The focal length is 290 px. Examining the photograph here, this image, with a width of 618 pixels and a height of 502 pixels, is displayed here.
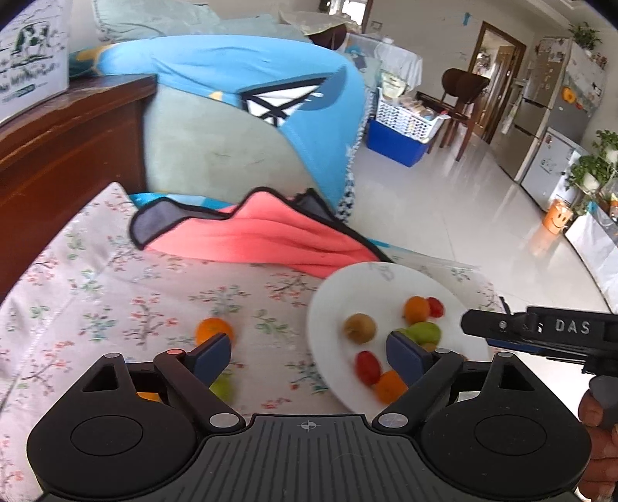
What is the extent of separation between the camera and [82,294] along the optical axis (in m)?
0.236

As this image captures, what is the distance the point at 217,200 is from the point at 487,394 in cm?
42.1

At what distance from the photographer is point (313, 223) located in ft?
1.101

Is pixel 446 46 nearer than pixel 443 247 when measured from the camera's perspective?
No

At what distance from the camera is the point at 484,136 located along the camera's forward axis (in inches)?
134.39

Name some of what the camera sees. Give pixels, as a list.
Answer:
- fridge (548, 96)

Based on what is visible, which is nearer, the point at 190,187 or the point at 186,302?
the point at 186,302

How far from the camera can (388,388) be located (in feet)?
0.685

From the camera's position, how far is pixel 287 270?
1.068 ft

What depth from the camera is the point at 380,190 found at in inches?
50.52

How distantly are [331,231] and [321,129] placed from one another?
0.129 m

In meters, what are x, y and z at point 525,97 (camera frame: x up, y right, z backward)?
(1.868, 2.367, -2.082)

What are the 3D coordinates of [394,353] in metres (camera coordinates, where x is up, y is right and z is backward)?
(-0.042, 0.041, -0.132)

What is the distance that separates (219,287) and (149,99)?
308 mm

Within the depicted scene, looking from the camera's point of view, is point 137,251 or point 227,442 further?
point 137,251

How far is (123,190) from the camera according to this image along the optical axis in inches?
12.59

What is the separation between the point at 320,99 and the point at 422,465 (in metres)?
0.353

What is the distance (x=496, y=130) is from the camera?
3.001 m
